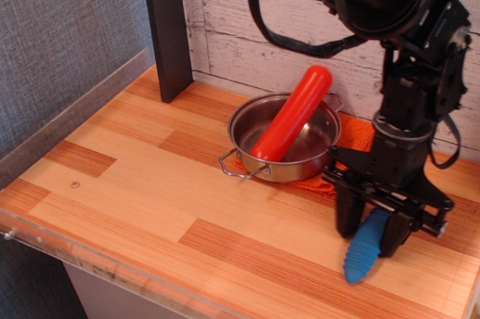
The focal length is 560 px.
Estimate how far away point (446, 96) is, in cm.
35.3
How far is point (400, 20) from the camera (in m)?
0.264
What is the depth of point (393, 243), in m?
0.421
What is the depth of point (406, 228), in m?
0.406
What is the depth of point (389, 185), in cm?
39.9
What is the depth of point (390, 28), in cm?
26.9
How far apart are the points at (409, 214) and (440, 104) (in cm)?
8.5
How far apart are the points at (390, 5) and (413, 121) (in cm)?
11.7
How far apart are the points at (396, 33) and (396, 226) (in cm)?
17.4
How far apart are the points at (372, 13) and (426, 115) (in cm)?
12.2
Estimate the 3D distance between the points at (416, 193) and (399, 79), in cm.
8.4
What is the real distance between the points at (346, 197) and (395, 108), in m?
0.085
